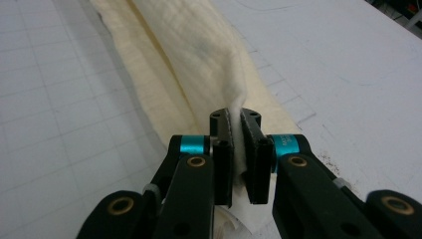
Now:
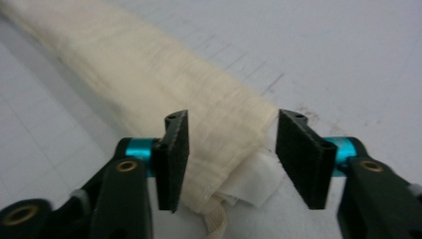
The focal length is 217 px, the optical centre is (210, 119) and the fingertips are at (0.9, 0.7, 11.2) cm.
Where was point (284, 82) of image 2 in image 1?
[314, 122]
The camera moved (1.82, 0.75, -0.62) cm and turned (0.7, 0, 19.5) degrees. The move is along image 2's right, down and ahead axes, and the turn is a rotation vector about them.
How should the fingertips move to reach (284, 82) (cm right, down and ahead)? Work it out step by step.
Same point in image 1: (314, 122)
Lens distortion: small
With the camera's turn undone = (314, 122) rotated by (-0.7, 0, -19.5) degrees = (309, 90)
Parallax in x = 309 − 284 = 25 px
Pixels from centre = 309 − 210 = 99 px
Depth = (focal length × move right − pixels from centre × move ahead) ÷ parallax = (217 × 1.82 − 99 × (-0.62)) ÷ 25 = (394.94 − (-61.38)) ÷ 25 = 456.32 ÷ 25 = 18.3 cm
Right of the camera = (x − centre x) × depth ÷ focal length = (284 − 210) × 18.3 ÷ 217 = 6.2 cm
Down from the camera = (y − centre y) × depth ÷ focal length = (82 − 119) × 18.3 ÷ 217 = -3.1 cm
Offset = (right, down, depth) − fingertips = (6.2, -3.1, 18.3) − (0.9, 0.7, 11.2) = (5.3, -3.8, 7.1) cm
Between the fingers? no
